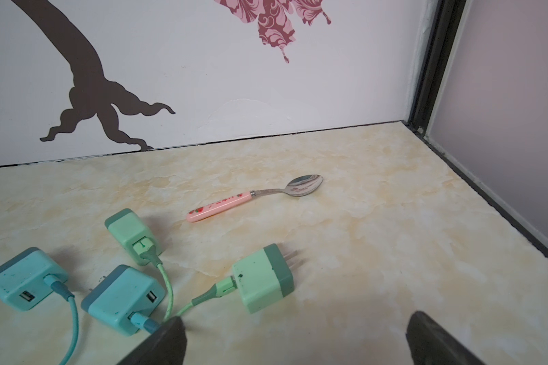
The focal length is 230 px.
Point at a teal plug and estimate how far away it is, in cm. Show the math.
Location: (129, 292)
Opposite edges: (99, 284), (150, 313)
Size in pixels = √((150 − 99)² + (313 − 284)²) = 59 px
Physical size ≈ 5.0 cm
Depth = focal length × physical size / size in pixels = 230 × 5.0 / 59 = 19.5 cm
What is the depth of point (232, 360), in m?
0.18
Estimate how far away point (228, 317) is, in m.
0.20
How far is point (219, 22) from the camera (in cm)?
38.0
